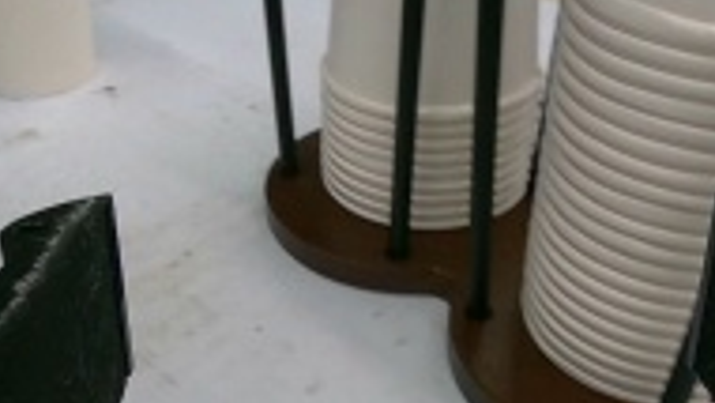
How far from the camera would you say the surface at x=585, y=367 is?
8.4 in
If I'm looking through this camera, how far away is the surface at x=77, y=216?
3.9 in
I want to know how far the surface at x=649, y=355 is from the camera.
7.9 in
Roughly how far is the surface at x=77, y=216 from the surface at x=216, y=160 in the actual scene?
9.6 in
What's the depth of the surface at x=532, y=393 in this frame?
8.4 in
I'm trying to tell which is farther from the camera, the surface at x=216, y=160 or the surface at x=619, y=58.
the surface at x=216, y=160
i need the depth for the surface at x=619, y=201
7.4 in
